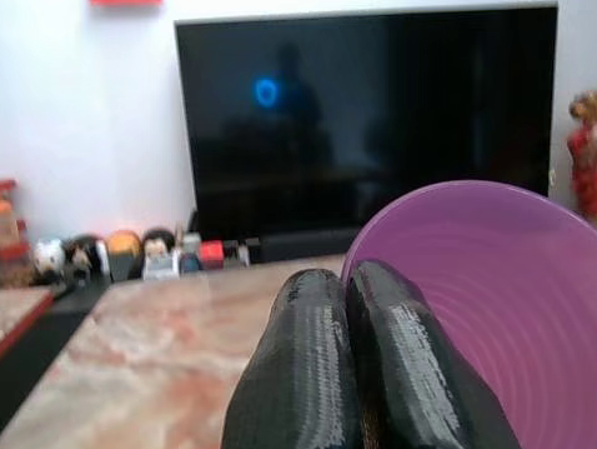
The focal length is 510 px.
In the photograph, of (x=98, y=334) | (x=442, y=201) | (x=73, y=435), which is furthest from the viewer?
(x=98, y=334)

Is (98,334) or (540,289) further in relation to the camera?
(98,334)

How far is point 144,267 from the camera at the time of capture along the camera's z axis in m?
1.268

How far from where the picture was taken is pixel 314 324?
0.070m

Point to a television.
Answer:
[366,119]

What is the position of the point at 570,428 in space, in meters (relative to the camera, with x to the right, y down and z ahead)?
(0.067, 0.050, 0.121)

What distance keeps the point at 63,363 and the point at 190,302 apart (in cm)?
22.1

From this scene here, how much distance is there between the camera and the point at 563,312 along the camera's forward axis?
133mm

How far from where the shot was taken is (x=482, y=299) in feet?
0.470

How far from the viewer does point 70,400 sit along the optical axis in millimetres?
522

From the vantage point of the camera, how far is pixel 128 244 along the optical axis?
151.7 cm

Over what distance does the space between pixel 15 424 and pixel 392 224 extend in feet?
1.679

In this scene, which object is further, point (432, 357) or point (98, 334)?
point (98, 334)

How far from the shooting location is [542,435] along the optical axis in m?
0.124

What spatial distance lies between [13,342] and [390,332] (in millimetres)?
815

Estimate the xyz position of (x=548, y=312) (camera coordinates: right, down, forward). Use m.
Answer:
(0.068, 0.024, 0.135)

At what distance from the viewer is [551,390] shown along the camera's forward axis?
0.426 ft
